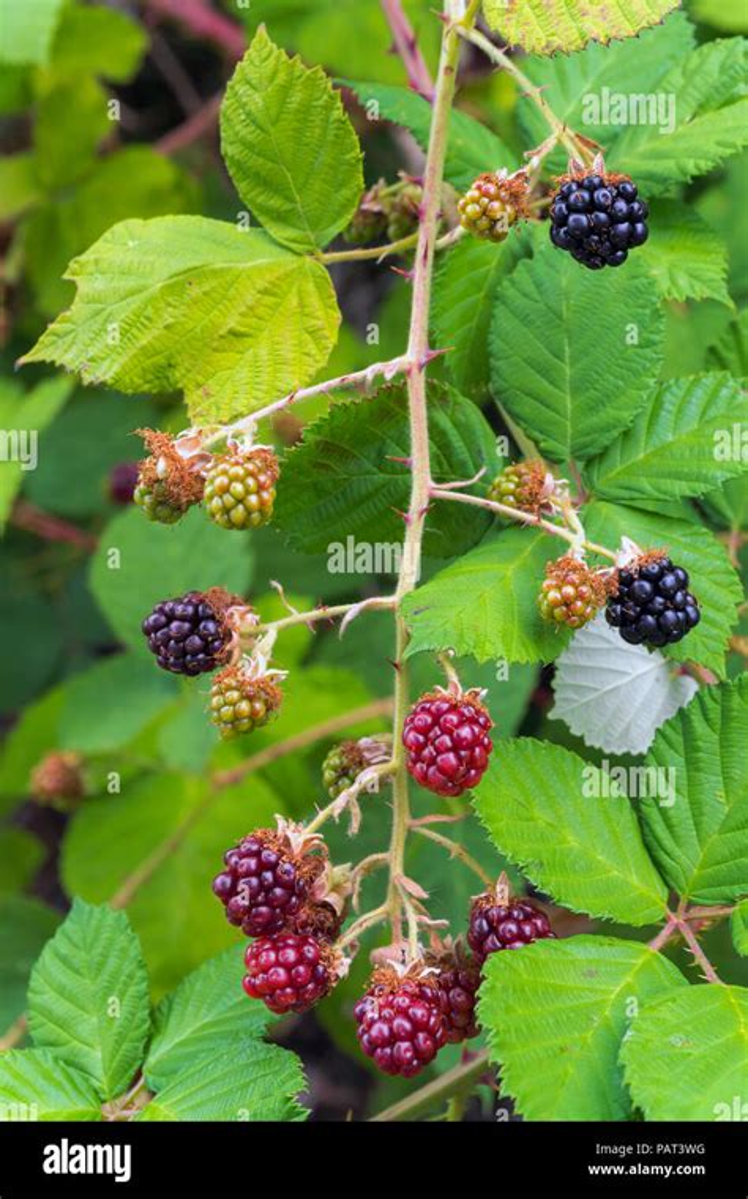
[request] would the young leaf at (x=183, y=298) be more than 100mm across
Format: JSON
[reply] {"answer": false}
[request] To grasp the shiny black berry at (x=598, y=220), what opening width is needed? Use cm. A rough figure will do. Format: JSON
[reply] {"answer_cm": 2}
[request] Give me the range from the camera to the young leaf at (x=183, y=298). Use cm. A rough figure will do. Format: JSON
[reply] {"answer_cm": 41}
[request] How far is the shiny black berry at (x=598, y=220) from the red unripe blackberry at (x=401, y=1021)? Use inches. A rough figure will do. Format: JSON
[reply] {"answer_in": 6}
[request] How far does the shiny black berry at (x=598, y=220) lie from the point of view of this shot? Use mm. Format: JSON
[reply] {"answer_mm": 376}
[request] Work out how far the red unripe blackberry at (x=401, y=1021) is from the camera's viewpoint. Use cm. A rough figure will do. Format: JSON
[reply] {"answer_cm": 35}
